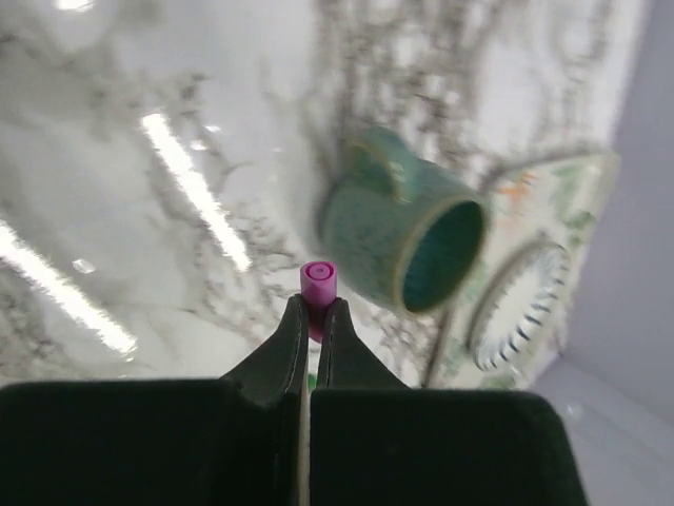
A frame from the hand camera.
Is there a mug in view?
Yes, there's a mug lying on its side.

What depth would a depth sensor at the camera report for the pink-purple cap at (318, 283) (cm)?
13.1 centimetres.

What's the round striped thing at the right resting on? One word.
Tray

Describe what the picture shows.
A dark gripper holds a pink-purple object above a marbled surface, with a teal mug on its side and a patterned tray nearby.

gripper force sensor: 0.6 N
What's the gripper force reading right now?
The gripper force sensor reads 0.6 N.

